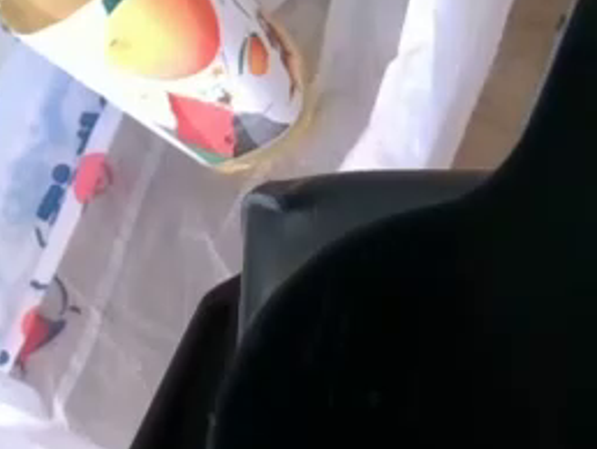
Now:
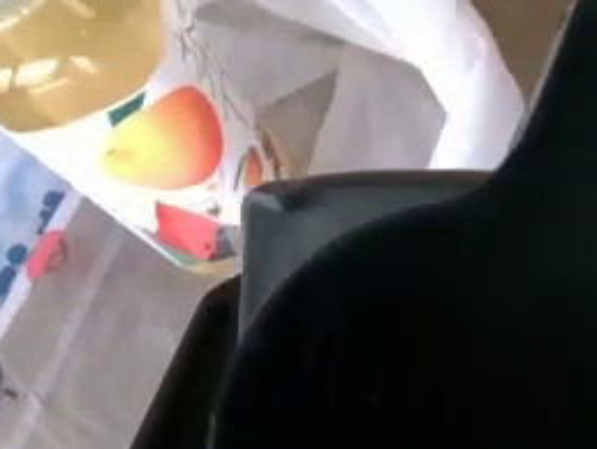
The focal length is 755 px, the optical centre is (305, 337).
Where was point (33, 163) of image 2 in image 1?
[62, 82]
